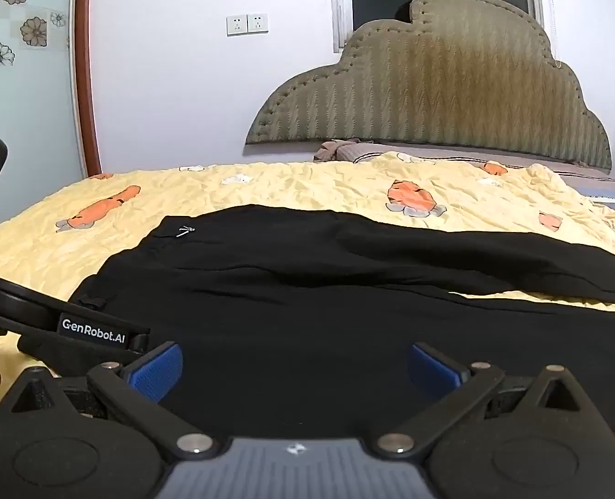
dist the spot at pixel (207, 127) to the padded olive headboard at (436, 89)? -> ~100 centimeters
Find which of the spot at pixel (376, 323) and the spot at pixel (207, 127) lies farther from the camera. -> the spot at pixel (207, 127)
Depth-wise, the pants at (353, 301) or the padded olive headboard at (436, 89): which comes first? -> the pants
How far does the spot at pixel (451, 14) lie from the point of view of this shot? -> ~119 centimeters
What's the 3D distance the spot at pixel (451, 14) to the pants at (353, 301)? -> ~156 centimeters
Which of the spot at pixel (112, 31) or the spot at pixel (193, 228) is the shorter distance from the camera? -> the spot at pixel (193, 228)
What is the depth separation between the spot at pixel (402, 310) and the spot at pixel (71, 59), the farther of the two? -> ~85 centimeters
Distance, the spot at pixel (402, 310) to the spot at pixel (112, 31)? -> ~160 centimeters
